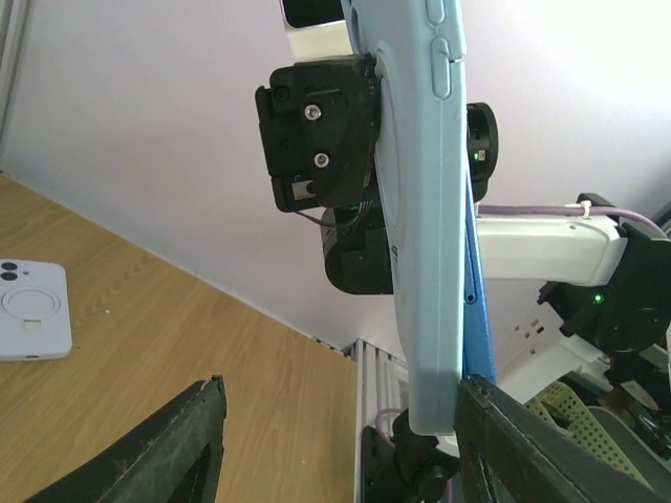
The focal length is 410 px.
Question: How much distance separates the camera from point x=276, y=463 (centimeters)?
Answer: 50.3

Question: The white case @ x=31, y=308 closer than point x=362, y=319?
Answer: Yes

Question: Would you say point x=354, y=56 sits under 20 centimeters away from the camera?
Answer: Yes

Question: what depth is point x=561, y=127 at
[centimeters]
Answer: 61.8

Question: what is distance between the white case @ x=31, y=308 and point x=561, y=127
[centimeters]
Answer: 75.6

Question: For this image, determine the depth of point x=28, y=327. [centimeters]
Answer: 45.4

